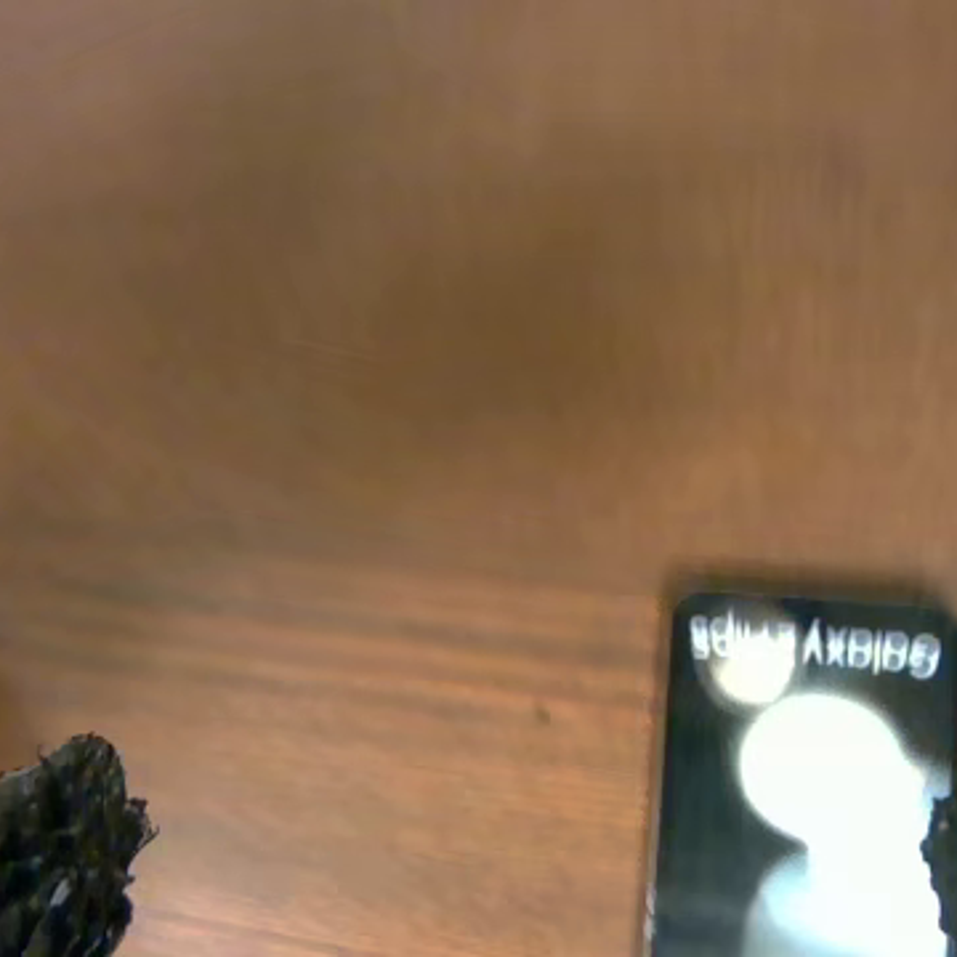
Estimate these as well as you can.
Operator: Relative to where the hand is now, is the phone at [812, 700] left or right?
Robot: right
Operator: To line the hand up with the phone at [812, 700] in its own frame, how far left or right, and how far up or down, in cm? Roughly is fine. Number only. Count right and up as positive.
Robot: (7, -7)
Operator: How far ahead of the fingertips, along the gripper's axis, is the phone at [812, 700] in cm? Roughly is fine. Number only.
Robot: 10
